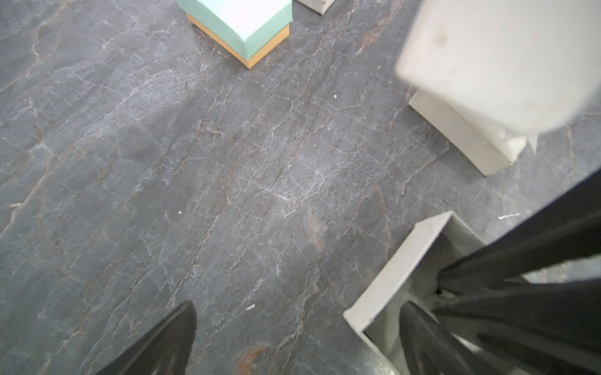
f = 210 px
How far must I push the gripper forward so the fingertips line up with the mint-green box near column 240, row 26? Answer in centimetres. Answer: Roughly 11.7 centimetres.
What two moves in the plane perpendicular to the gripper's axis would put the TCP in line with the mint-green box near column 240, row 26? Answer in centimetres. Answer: Left 4.0 centimetres, up 11.7 centimetres.
